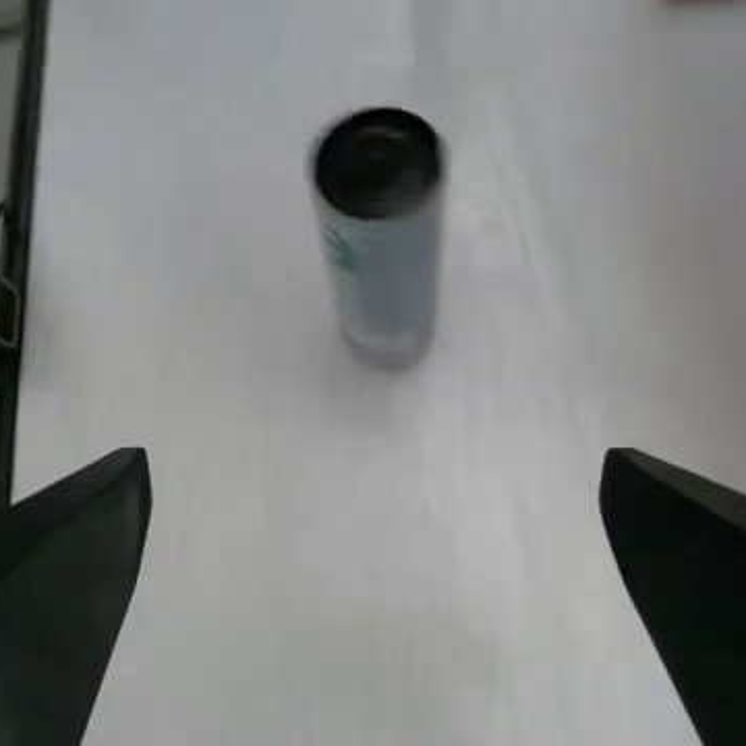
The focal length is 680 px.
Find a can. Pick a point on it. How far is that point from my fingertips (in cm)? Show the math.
Where the fingertips would meet: pixel (383, 489), depth ≈ 10.9 cm
Can: pixel (378, 228), depth ≈ 27.1 cm
Ahead = object depth − fingertip depth = 27.1 − 10.9 = 16.2 cm
Right of the fingertips ≈ 1.4 cm
Down from the fingertips ≈ -7.6 cm
Distance = √(ahead² + right² + down²) = √(16.2² + 1.4² + (-7.6)²) = 17.9 cm
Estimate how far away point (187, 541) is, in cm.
38.6
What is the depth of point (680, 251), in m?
0.41
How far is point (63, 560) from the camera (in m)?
0.08
